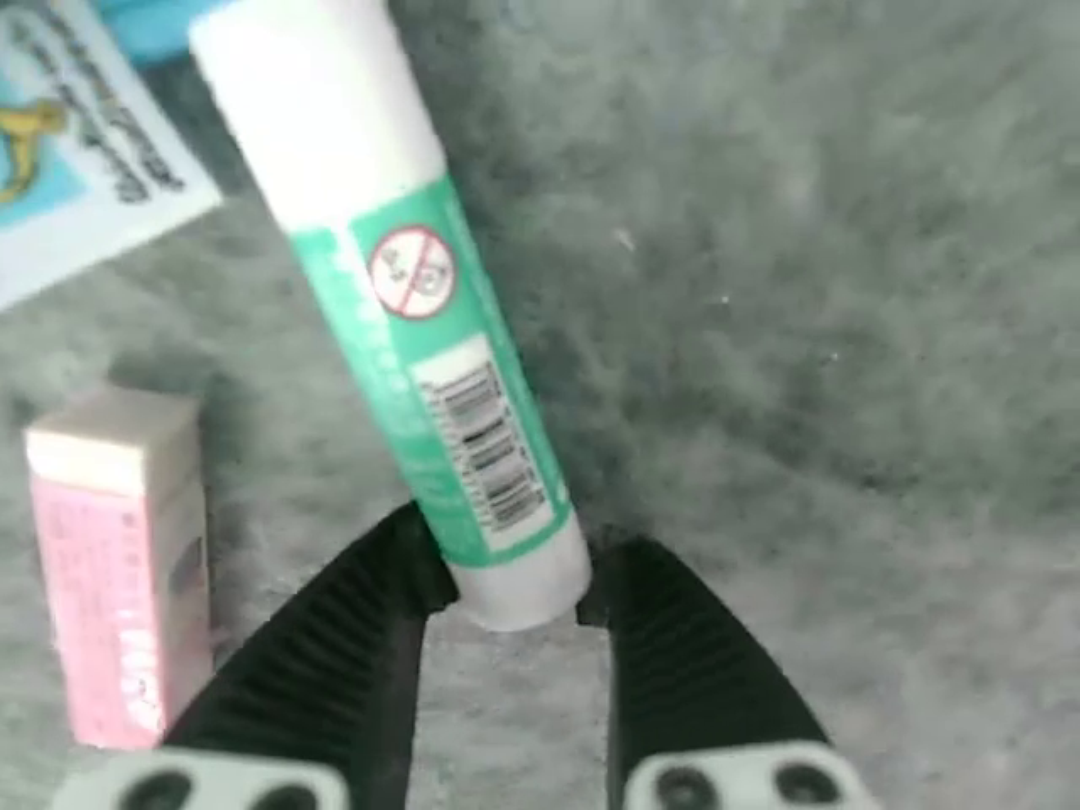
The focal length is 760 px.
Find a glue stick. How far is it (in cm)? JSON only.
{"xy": [421, 304], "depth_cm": 8.8}
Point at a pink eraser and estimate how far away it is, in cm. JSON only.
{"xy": [118, 574], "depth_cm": 10.5}
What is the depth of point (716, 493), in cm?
11.6
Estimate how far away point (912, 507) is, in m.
0.116
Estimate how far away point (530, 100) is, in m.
0.092
